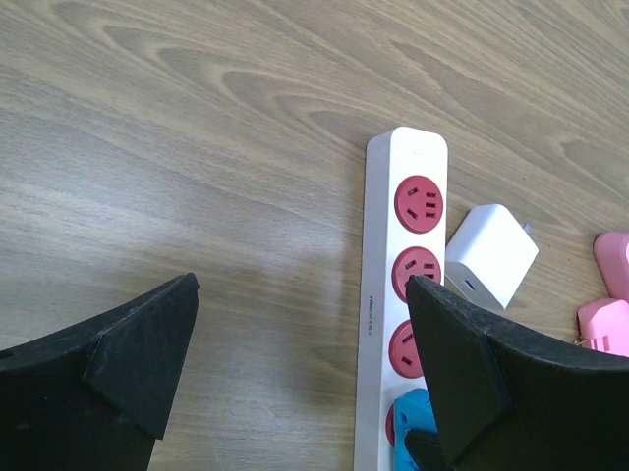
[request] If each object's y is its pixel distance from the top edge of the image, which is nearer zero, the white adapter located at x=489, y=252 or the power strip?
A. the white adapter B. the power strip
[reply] B. the power strip
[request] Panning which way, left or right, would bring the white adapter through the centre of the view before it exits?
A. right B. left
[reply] A. right
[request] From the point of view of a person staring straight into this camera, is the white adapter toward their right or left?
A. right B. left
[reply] B. left
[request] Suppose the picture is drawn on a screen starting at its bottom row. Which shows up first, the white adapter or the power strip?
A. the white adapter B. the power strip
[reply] A. the white adapter
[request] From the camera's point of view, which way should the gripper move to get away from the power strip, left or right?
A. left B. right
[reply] A. left
